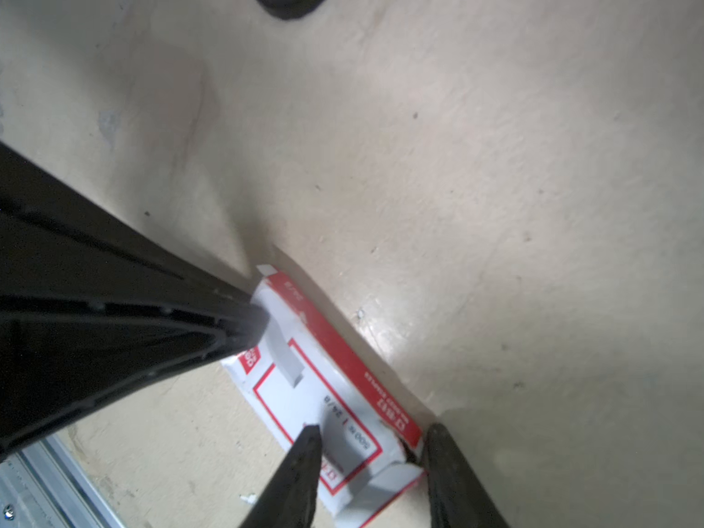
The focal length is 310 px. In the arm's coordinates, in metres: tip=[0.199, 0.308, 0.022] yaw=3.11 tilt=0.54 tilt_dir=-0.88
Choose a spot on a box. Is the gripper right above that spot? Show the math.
Box: at (304, 381)
Where the gripper would land: (374, 442)
Offset right in the image ≈ -0.024 m
Offset up in the image ≈ 0.015 m
Image right, in the arm's axes = (cos(yaw), sin(yaw)) = (cos(3.11), sin(3.11)) = (-1.000, 0.032)
Image up, in the arm's axes = (-sin(yaw), cos(yaw)) = (-0.032, -1.000)
Move = offset right * image right + offset up * image up = -0.024 * (-1.000, 0.032) + 0.015 * (-0.032, -1.000) = (0.024, -0.016) m
Goal = tip + move = (0.199, 0.308) + (0.024, -0.016) = (0.223, 0.292) m
Distance to move = sqrt(0.024^2 + (-0.016)^2) = 0.029 m
Lined up (within 0.02 m)? 0.029 >= 0.02, so no
